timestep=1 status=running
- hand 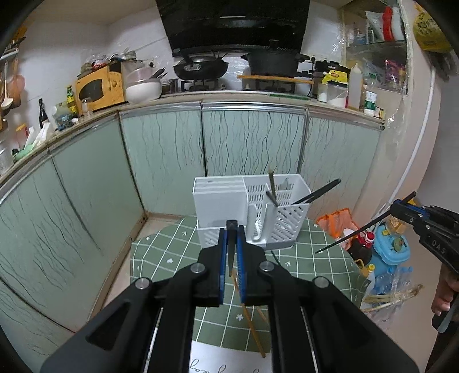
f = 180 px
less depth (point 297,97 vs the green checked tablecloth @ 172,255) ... The green checked tablecloth @ 172,255.
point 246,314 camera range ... 29.7 centimetres.
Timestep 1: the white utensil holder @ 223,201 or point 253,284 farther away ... The white utensil holder @ 223,201.
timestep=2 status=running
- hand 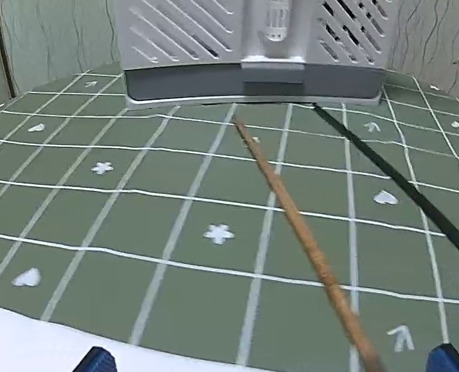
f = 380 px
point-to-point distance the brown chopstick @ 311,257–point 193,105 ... 19.8 centimetres.
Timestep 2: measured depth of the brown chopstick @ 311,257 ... 18.9 centimetres.
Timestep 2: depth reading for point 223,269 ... 18.7 centimetres.
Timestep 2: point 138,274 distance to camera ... 18.5 centimetres.
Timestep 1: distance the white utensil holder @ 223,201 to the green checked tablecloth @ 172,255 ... 21.5 centimetres.
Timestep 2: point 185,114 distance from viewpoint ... 32.0 centimetres.
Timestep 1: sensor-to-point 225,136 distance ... 75.6 centimetres.
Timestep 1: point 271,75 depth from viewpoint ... 76.5 centimetres.
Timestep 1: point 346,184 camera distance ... 80.1 centimetres.
